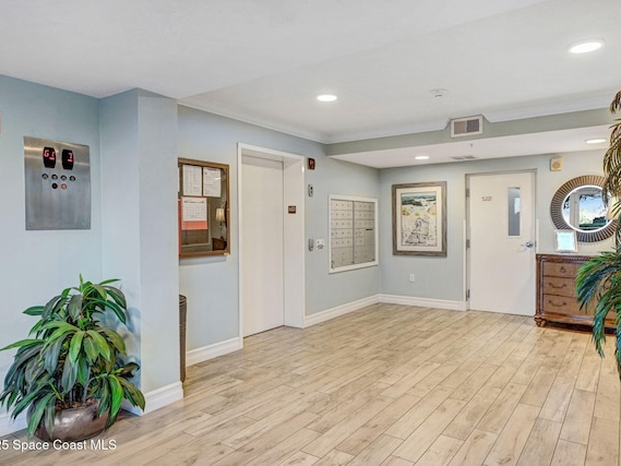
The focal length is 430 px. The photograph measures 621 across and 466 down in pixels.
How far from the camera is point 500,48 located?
8.63 feet

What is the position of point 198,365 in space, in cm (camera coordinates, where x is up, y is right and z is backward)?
(-116, -99, -382)

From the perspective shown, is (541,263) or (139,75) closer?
(139,75)

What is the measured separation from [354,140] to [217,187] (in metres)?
1.98

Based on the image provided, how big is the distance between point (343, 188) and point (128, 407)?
379 cm

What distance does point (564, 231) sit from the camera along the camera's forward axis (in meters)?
5.18

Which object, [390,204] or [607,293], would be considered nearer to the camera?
[607,293]

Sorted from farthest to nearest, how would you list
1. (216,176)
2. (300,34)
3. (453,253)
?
(453,253), (216,176), (300,34)

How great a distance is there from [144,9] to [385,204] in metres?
5.20

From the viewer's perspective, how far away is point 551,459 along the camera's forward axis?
2.26m

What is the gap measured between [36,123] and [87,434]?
6.34 ft

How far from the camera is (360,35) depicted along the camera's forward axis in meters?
2.06

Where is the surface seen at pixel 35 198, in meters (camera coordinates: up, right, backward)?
(0.22, -1.73, -2.75)

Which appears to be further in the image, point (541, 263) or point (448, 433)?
point (541, 263)

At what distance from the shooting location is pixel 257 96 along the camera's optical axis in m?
3.63

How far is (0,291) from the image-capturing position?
2.61m

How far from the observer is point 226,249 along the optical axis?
4080mm

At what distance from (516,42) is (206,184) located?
263 cm

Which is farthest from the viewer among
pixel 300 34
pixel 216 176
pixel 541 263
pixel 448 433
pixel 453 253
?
pixel 453 253

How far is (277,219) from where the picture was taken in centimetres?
516

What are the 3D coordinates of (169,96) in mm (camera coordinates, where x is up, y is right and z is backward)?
(942, -971, -2991)

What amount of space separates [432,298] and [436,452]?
4083 millimetres

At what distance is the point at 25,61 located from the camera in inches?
94.6
